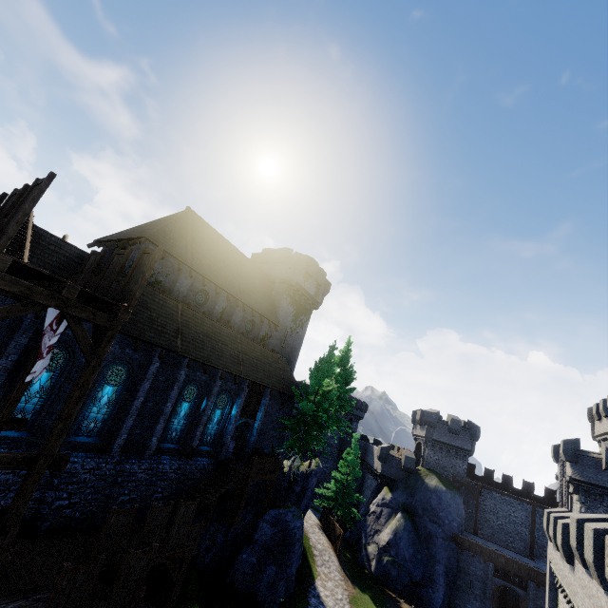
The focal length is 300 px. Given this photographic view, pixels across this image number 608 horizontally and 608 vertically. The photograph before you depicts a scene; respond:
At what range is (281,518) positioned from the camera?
21516 mm

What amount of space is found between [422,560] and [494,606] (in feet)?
21.0

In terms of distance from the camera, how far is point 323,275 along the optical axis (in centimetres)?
3616

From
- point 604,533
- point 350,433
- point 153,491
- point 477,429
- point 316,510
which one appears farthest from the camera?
point 350,433

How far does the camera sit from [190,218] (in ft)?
81.5

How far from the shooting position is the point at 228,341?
23109 millimetres

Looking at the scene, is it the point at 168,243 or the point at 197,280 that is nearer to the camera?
the point at 168,243

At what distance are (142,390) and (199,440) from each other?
614cm

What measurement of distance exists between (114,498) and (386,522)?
2936 centimetres

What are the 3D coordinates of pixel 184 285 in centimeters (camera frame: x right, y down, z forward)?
(-859, -133, 2189)

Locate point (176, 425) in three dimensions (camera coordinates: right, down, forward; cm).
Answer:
(-799, 757, 1900)

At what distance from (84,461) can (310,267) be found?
82.6 ft

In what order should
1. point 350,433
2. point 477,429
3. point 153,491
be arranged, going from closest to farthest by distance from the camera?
1. point 153,491
2. point 477,429
3. point 350,433

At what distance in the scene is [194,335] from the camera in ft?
65.6

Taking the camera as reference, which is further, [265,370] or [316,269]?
[316,269]

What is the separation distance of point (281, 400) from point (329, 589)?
50.4 feet

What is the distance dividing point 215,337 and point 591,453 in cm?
3408

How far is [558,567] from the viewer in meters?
19.0

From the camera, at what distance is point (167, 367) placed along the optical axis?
59.6 feet

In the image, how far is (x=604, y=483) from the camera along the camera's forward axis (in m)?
25.5

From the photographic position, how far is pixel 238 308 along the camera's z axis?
26.5m

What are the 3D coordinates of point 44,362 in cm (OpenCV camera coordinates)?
(-813, 183, 952)
